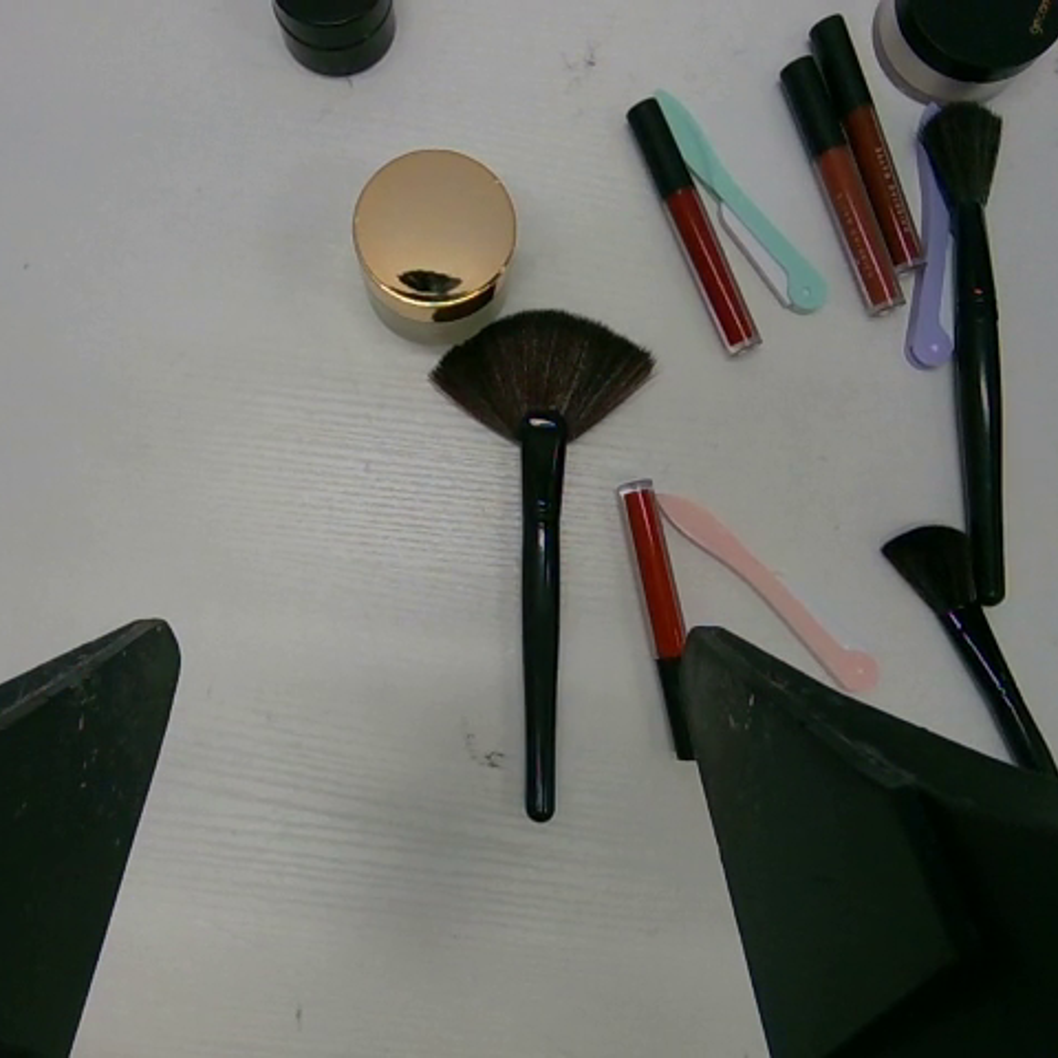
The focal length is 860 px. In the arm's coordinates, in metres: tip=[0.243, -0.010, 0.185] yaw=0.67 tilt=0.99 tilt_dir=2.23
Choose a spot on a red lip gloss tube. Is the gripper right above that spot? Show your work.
Red lip gloss tube: at (651, 574)
Spot straight below the gripper: (436, 637)
Gap right in the picture ≈ 0.078 m
Gap up in the picture ≈ 0.023 m
Picture right, in the arm's axes = (cos(yaw), sin(yaw)) = (cos(0.67), sin(0.67)) = (0.784, 0.621)
Picture up, in the arm's axes = (-sin(yaw), cos(yaw)) = (-0.621, 0.784)
Move = gap right * picture right + gap up * picture up = 0.078 * (0.784, 0.621) + 0.023 * (-0.621, 0.784) = (0.047, 0.066) m
Target = tip + move = (0.243, -0.010) + (0.047, 0.066) = (0.290, 0.056) m
Distance to move = sqrt(0.047^2 + 0.066^2) = 0.081 m
Lined up (within 0.02 m)? 0.081 >= 0.02, so no
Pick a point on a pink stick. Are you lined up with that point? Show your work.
Pink stick: at (770, 583)
Spot straight below the gripper: (436, 637)
Gap right in the picture ≈ 0.124 m
Gap up in the picture ≈ 0.020 m
Picture right, in the arm's axes = (cos(yaw), sin(yaw)) = (cos(0.67), sin(0.67)) = (0.784, 0.621)
Picture up, in the arm's axes = (-sin(yaw), cos(yaw)) = (-0.621, 0.784)
Move = gap right * picture right + gap up * picture up = 0.124 * (0.784, 0.621) + 0.020 * (-0.621, 0.784) = (0.085, 0.093) m
Target = tip + move = (0.243, -0.010) + (0.085, 0.093) = (0.328, 0.083) m
Distance to move = sqrt(0.085^2 + 0.093^2) = 0.126 m
Lined up (within 0.02 m)? 0.126 >= 0.02, so no
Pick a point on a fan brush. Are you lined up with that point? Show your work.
Fan brush: at (538, 549)
Spot straight below the gripper: (436, 637)
Gap right in the picture ≈ 0.037 m
Gap up in the picture ≈ 0.032 m
Picture right, in the arm's axes = (cos(yaw), sin(yaw)) = (cos(0.67), sin(0.67)) = (0.784, 0.621)
Picture up, in the arm's axes = (-sin(yaw), cos(yaw)) = (-0.621, 0.784)
Move = gap right * picture right + gap up * picture up = 0.037 * (0.784, 0.621) + 0.032 * (-0.621, 0.784) = (0.009, 0.048) m
Target = tip + move = (0.243, -0.010) + (0.009, 0.048) = (0.252, 0.038) m
Distance to move = sqrt(0.009^2 + 0.048^2) = 0.049 m
Lined up (within 0.02 m)? 0.049 >= 0.02, so no
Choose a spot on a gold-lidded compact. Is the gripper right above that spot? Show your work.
Gold-lidded compact: at (433, 239)
Spot straight below the gripper: (436, 637)
Gap right in the picture ≈ -0.002 m
Gap up in the picture ≈ 0.131 m
Picture right, in the arm's axes = (cos(yaw), sin(yaw)) = (cos(0.67), sin(0.67)) = (0.784, 0.621)
Picture up, in the arm's axes = (-sin(yaw), cos(yaw)) = (-0.621, 0.784)
Move = gap right * picture right + gap up * picture up = -0.002 * (0.784, 0.621) + 0.131 * (-0.621, 0.784) = (-0.083, 0.101) m
Target = tip + move = (0.243, -0.010) + (-0.083, 0.101) = (0.160, 0.091) m
Distance to move = sqrt((-0.083)^2 + 0.101^2) = 0.131 m
Lined up (within 0.02 m)? 0.131 >= 0.02, so no
